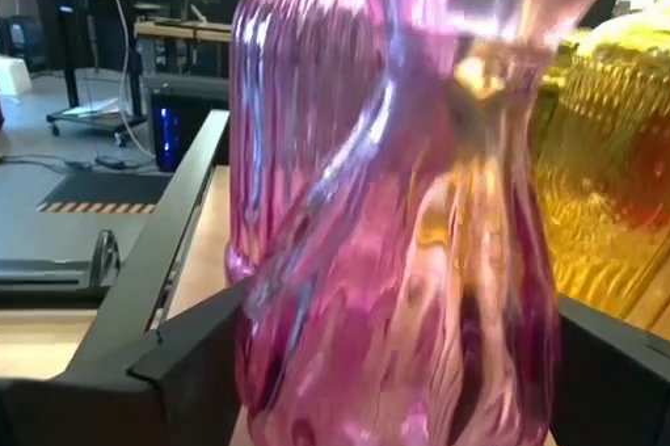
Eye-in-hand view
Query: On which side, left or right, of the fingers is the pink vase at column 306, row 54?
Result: Left
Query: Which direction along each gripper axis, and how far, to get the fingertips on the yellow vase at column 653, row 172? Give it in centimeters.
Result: Right 8.5 centimeters; up 2.5 centimeters; forward 3.3 centimeters
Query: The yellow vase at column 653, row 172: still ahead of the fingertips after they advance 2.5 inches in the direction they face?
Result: No
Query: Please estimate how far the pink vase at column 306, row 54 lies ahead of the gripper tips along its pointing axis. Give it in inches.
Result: Approx. 0.8 inches
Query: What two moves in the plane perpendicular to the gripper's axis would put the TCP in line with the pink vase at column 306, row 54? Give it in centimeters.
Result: Left 2.2 centimeters; up 5.9 centimeters
